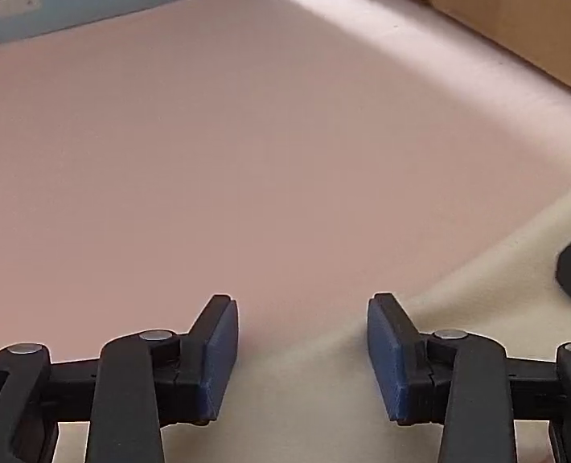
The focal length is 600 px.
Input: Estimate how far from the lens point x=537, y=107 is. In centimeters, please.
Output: 28.2cm
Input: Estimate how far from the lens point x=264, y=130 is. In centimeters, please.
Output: 26.5cm
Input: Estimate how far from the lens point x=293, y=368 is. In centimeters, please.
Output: 16.5cm
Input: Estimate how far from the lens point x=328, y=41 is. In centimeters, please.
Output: 34.4cm
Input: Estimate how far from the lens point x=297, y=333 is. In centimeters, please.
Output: 17.8cm
